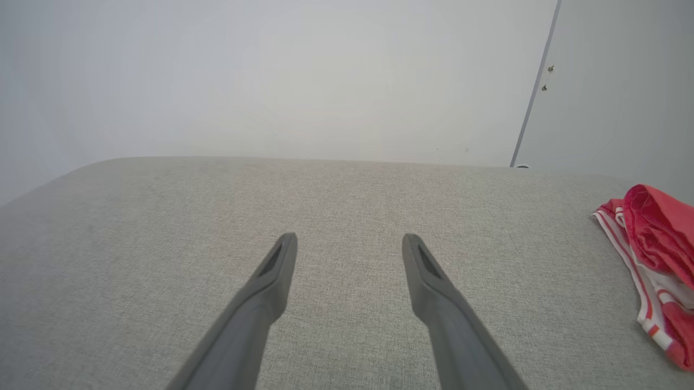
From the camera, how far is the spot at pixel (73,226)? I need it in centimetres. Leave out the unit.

33.4

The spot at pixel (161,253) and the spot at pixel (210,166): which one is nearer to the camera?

spot at pixel (161,253)

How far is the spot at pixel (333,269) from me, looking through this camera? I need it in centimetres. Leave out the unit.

23.9

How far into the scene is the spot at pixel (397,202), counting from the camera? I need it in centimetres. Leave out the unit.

32.0

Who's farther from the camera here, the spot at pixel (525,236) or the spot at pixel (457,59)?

spot at pixel (457,59)

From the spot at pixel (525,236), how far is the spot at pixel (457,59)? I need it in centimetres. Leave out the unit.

40.0

